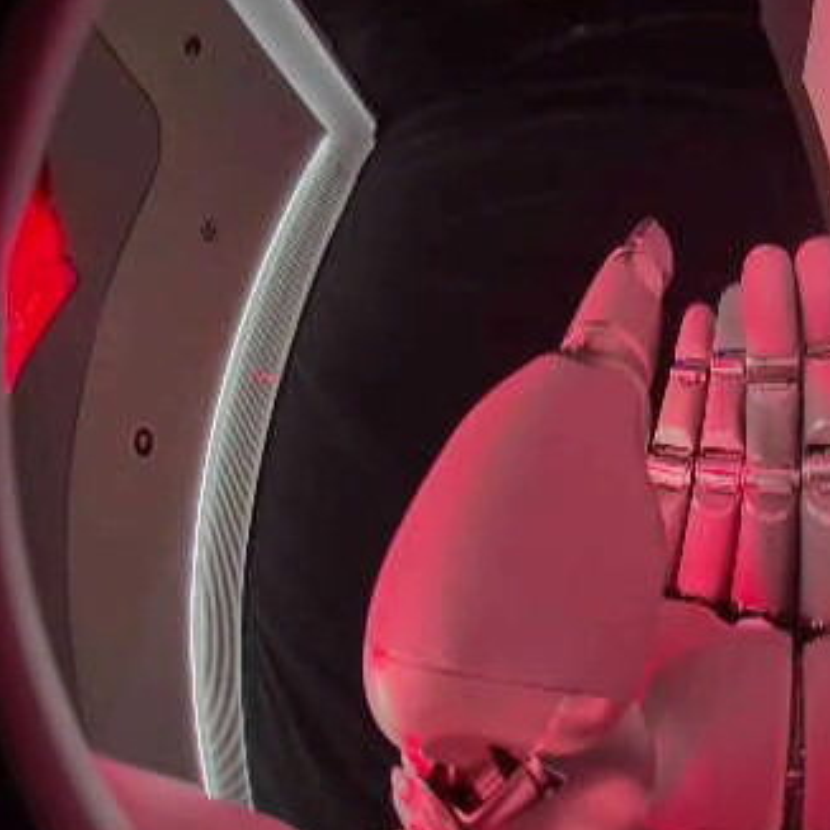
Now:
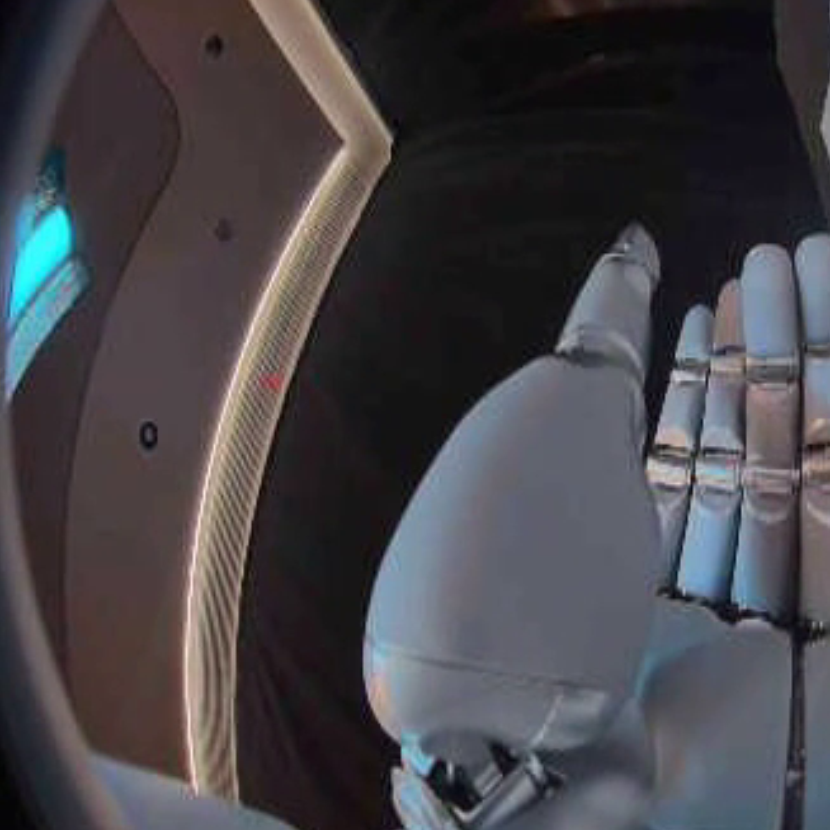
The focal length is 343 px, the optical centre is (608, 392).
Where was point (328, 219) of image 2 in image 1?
[314, 211]
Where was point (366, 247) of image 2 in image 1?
[353, 235]
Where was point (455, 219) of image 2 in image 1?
[440, 200]
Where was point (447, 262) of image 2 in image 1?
[434, 243]
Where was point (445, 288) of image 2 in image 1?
[432, 268]
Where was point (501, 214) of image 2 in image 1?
[485, 191]
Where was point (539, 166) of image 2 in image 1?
[522, 140]
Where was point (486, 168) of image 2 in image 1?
[469, 147]
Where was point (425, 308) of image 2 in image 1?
[412, 290]
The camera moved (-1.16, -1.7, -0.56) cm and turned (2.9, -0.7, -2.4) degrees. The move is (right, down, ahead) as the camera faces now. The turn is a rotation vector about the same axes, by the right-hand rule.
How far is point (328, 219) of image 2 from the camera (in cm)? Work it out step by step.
Same point in image 1: (314, 211)
Lens distortion: too large to triangulate
Depth ≈ 114.9 cm
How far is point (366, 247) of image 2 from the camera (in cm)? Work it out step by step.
Same point in image 1: (353, 235)
Lens distortion: too large to triangulate
Depth ≈ 110.7 cm
